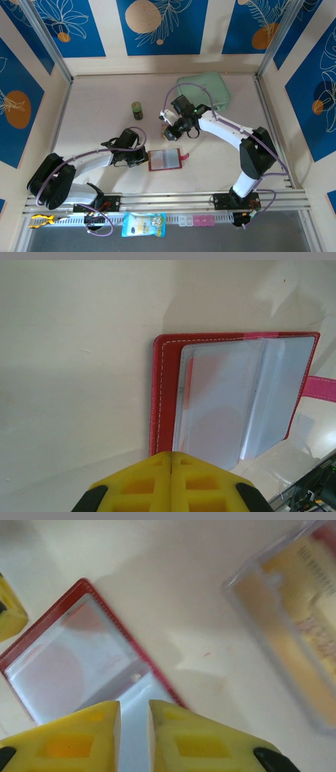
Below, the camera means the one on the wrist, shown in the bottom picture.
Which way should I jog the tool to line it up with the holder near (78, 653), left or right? left
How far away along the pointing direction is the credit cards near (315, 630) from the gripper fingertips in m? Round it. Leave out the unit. 0.06
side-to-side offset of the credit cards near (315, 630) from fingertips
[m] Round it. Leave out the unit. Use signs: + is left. -0.09
